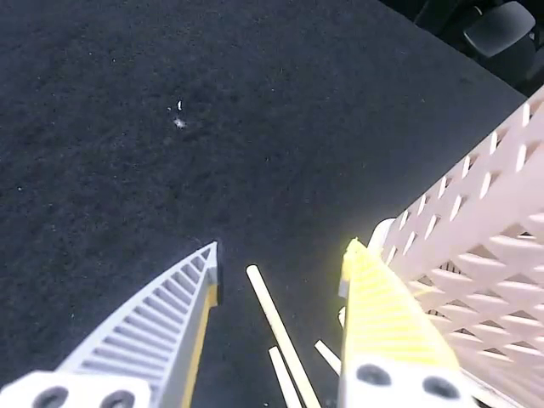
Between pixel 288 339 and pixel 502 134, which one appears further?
pixel 288 339

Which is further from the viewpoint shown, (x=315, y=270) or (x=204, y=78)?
(x=204, y=78)

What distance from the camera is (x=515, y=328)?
0.470ft

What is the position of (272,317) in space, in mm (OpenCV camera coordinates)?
(5, 57, 187)

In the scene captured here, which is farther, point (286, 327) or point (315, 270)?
point (315, 270)

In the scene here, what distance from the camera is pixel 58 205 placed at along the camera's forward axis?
0.610 ft

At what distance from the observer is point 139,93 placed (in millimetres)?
235

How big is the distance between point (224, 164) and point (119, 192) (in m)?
0.061

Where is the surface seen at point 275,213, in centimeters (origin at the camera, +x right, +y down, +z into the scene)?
(0.8, 0.8, 21.9)

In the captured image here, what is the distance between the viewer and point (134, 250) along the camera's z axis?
0.185 m

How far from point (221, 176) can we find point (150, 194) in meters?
0.041

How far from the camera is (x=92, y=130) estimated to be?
8.35 inches

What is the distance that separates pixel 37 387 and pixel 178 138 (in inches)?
6.75

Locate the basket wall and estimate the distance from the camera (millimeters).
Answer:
[484, 221], 128 millimeters

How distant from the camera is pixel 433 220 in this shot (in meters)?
0.164

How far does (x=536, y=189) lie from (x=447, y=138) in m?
0.203

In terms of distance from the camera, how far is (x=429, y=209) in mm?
177

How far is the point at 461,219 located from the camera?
0.140m
